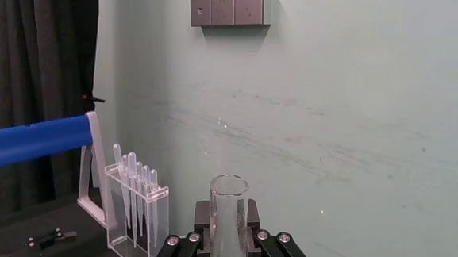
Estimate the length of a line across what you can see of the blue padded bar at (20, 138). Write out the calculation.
Physical size ≈ 7.1 cm
Opposite edges: (18, 126), (24, 160)
Apparent size = √((24 − 18)² + (160 − 126)²) = 35 px
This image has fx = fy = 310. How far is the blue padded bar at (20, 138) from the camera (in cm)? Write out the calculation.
Depth = focal length × physical size ÷ apparent size = 310 × 7.1 ÷ 35 = 62.9 cm
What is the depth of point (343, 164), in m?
0.67
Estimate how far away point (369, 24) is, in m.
0.60
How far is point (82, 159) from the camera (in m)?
0.78
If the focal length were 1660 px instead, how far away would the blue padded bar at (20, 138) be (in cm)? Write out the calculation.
Depth = focal length × physical size ÷ apparent size = 1660 × 7.1 ÷ 35 = 336.7 cm
